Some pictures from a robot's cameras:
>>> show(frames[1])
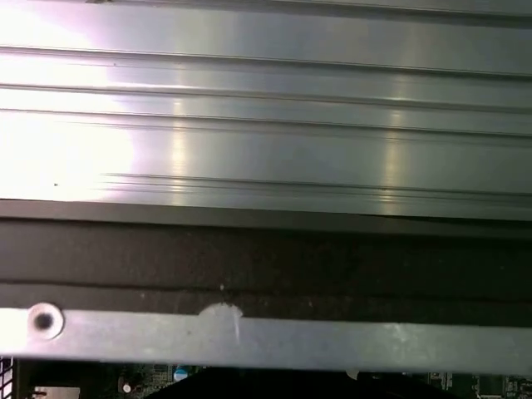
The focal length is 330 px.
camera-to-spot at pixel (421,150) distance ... 20.7 cm
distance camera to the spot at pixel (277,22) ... 20.0 cm
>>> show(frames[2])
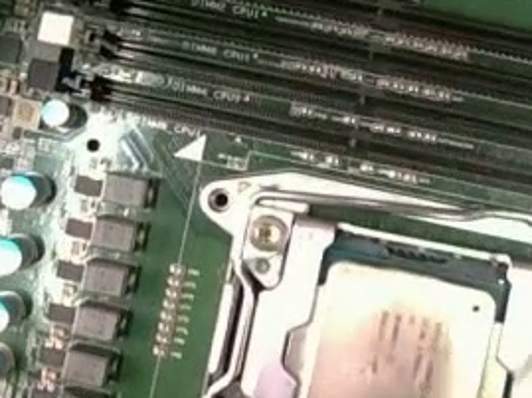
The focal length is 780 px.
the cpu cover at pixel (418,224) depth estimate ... 18.0 cm
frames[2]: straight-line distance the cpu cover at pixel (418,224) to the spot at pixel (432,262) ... 0.9 cm
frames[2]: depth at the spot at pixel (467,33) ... 17.8 cm
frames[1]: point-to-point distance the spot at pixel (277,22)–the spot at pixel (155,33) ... 7.5 cm
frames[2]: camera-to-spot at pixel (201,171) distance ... 18.4 cm
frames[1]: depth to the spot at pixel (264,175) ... 20.8 cm
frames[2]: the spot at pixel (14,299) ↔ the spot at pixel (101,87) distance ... 5.3 cm
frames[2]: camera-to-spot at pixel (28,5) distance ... 18.4 cm
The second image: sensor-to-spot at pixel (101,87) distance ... 18.2 cm
